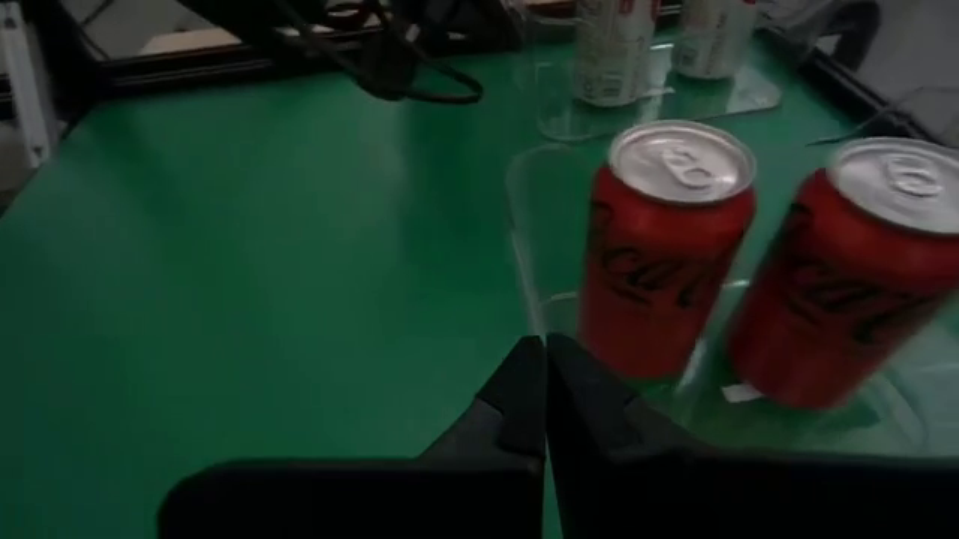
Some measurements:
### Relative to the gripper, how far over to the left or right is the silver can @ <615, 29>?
The side offset from the fingertips to the silver can @ <615, 29> works out to 9.8 cm right.

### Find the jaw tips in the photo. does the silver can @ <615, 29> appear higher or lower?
In the photo, the silver can @ <615, 29> appears higher than the jaw tips.

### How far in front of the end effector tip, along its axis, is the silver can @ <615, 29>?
Looking down the gripper's axis, the fingertips are behind the silver can @ <615, 29> by 35.9 cm.

